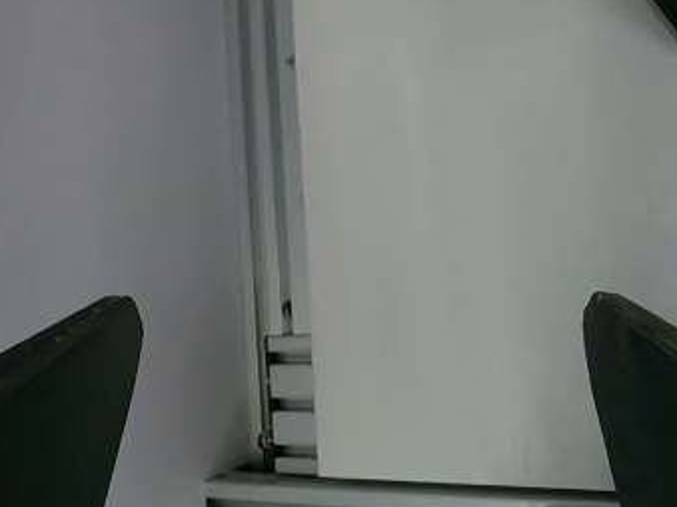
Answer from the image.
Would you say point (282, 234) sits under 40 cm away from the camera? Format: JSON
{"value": false}
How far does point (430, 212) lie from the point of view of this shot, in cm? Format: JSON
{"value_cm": 44.8}
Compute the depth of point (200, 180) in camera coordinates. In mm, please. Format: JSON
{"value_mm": 530}
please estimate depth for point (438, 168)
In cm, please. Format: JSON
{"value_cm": 44.6}
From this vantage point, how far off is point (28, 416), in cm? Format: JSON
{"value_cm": 10.4}
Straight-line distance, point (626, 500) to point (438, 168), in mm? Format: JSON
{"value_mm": 330}
